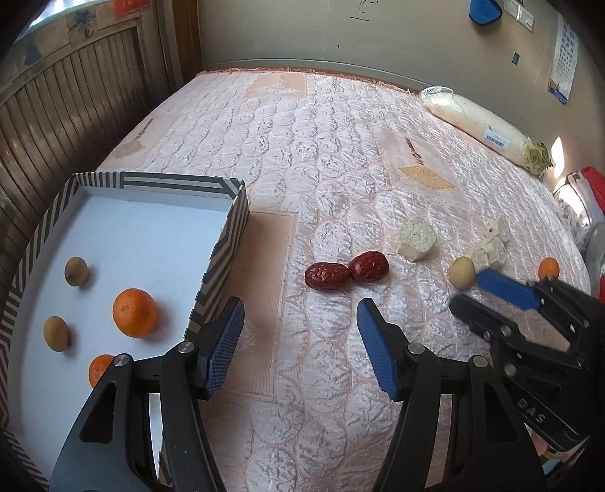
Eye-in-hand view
What distance separates the spot at pixel (422, 248) from the camera, in centimetres? Number only.
Answer: 15.8
Tell me how far into the scene the spot at pixel (113, 244) sits, measured from the camera. (in centimetres) Number only.
Answer: 15.7
Could you work out the distance between the spot at pixel (343, 244) and the spot at pixel (167, 87), in centimetres? Number only.
Answer: 65.1
Looking at this photo, what's the depth of the spot at pixel (167, 87), in centimetres? Number only.
Answer: 45.2
When you look at this picture and think about how far things are from the camera, which would you say is nearer, the spot at pixel (482, 241) or the spot at pixel (190, 85)?
Answer: spot at pixel (482, 241)
Distance from camera: which is greater, the spot at pixel (371, 355) or the spot at pixel (343, 244)?
Answer: spot at pixel (343, 244)
